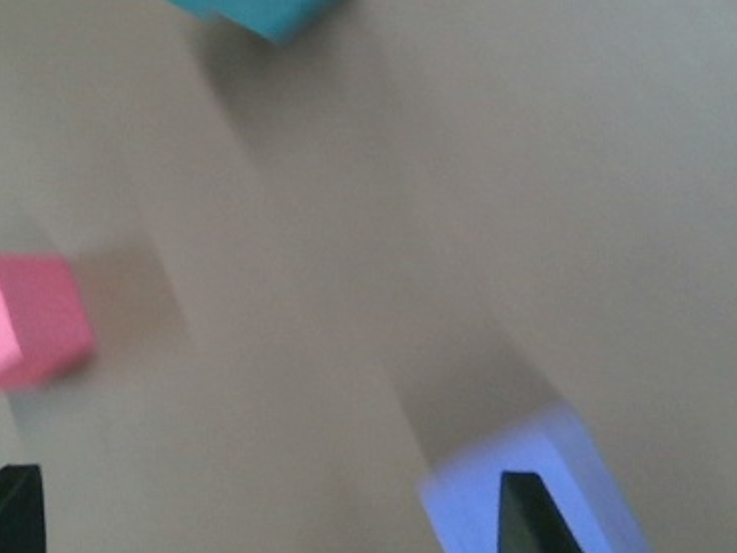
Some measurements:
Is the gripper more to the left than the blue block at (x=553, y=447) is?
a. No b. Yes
b.
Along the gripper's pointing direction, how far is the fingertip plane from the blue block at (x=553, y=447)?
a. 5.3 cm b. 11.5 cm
b.
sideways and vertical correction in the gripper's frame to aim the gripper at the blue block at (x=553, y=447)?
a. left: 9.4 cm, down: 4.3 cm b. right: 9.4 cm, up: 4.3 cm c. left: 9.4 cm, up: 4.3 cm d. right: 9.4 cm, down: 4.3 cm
d.
